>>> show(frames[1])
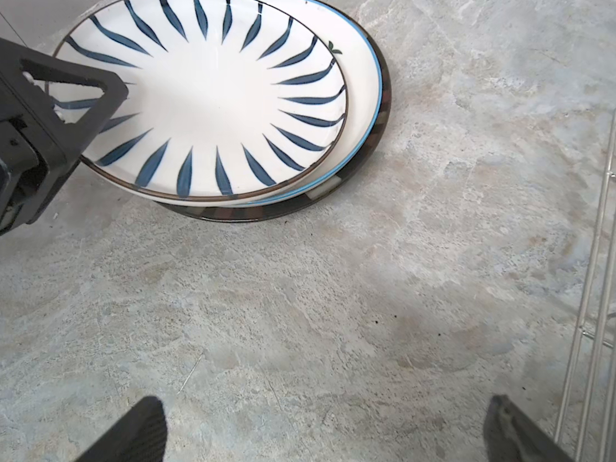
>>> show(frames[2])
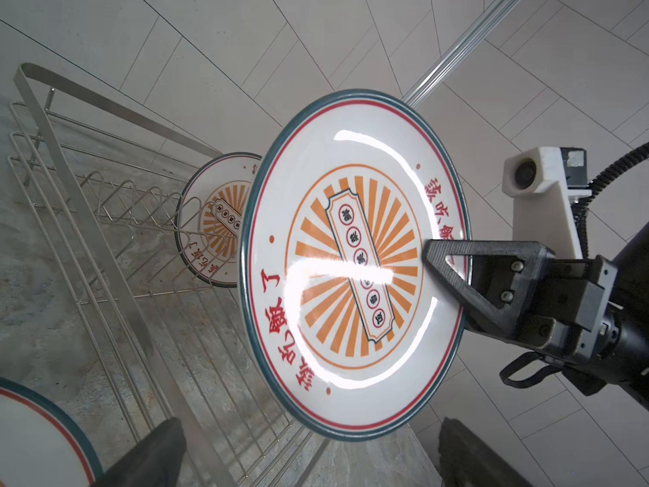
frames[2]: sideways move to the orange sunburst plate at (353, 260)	right: 0.03 m
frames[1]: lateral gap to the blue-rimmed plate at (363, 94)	right: 0.04 m
